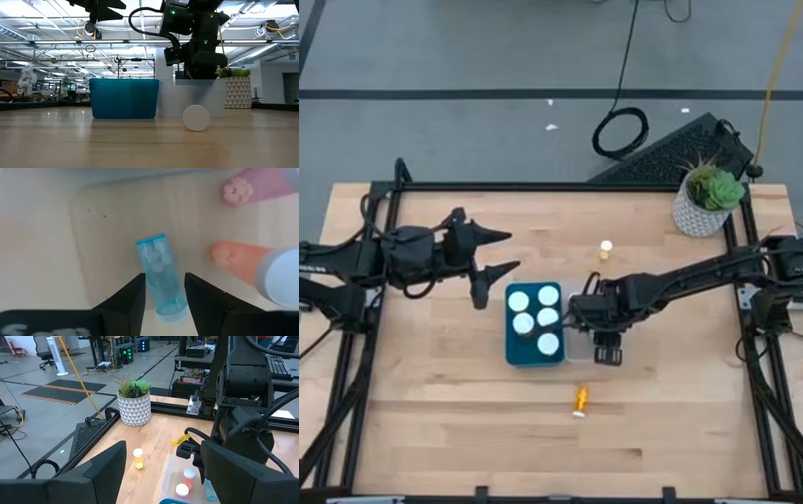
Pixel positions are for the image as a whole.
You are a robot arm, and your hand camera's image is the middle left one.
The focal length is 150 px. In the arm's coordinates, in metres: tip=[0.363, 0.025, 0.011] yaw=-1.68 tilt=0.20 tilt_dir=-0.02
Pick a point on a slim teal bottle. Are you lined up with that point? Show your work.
Slim teal bottle: at (159, 275)
Where the gripper would land: (164, 274)
Error right in the image ≈ -0.004 m
Error up in the image ≈ -0.001 m
Image right, in the arm's axes = (cos(yaw), sin(yaw)) = (cos(-1.68), sin(-1.68)) = (-0.109, -0.994)
Image up, in the arm's axes = (-sin(yaw), cos(yaw)) = (0.994, -0.109)
Move = error right * image right + error up * image up = -0.004 * (-0.109, -0.994) + (-0.001) * (0.994, -0.109) = (-0.001, 0.004) m
New position = tip + move = (0.363, 0.025) + (-0.001, 0.004) = (0.362, 0.029) m
Distance to move = sqrt((-0.001)^2 + 0.004^2) = 0.004 m
Lined up (within 0.02 m)? 0.004 < 0.02, so yes
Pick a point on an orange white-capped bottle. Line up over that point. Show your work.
Orange white-capped bottle: at (243, 263)
Where the gripper would land: (164, 274)
Error right in the image ≈ 0.040 m
Error up in the image ≈ 0.017 m
Image right, in the arm's axes = (cos(yaw), sin(yaw)) = (cos(-1.68), sin(-1.68)) = (-0.109, -0.994)
Image up, in the arm's axes = (-sin(yaw), cos(yaw)) = (0.994, -0.109)
Move = error right * image right + error up * image up = 0.040 * (-0.109, -0.994) + 0.017 * (0.994, -0.109) = (0.013, -0.042) m
New position = tip + move = (0.363, 0.025) + (0.013, -0.042) = (0.376, -0.017) m
Distance to move = sqrt(0.013^2 + (-0.042)^2) = 0.044 m
Already lined up (within 0.02 m)? 0.044 >= 0.02, so no
